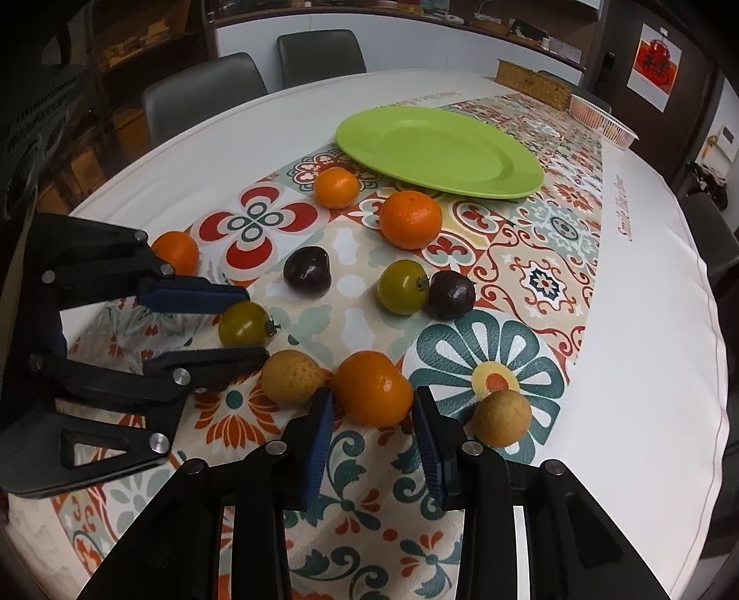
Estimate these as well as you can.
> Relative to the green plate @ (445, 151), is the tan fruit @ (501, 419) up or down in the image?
down
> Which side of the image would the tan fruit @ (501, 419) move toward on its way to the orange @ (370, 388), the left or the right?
left
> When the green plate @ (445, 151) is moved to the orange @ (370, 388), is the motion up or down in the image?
down
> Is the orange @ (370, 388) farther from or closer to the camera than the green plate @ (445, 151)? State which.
closer
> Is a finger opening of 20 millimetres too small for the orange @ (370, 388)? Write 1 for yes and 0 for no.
1
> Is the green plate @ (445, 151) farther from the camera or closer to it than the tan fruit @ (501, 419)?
farther
